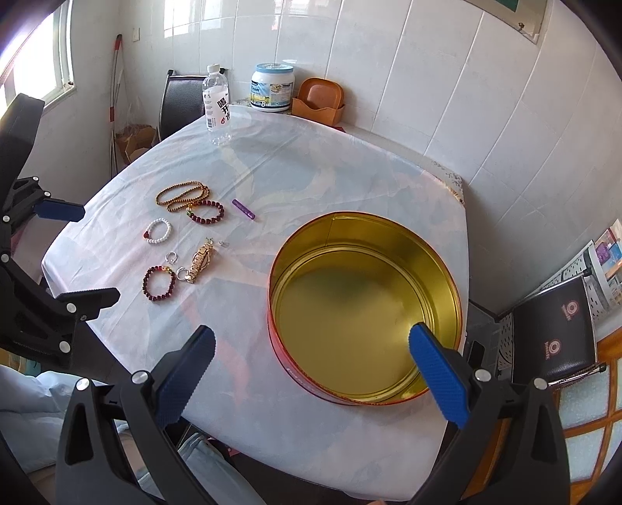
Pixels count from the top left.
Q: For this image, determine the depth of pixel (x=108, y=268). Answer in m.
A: 0.310 m, roughly.
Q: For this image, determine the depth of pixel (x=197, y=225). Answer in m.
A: 0.394 m, roughly.
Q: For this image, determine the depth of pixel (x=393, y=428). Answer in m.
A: 0.257 m, roughly.
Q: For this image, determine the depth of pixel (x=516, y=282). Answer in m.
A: 0.855 m, roughly.
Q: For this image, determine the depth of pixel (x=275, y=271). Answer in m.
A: 0.299 m, roughly.
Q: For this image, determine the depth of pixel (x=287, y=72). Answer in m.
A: 0.570 m, roughly.
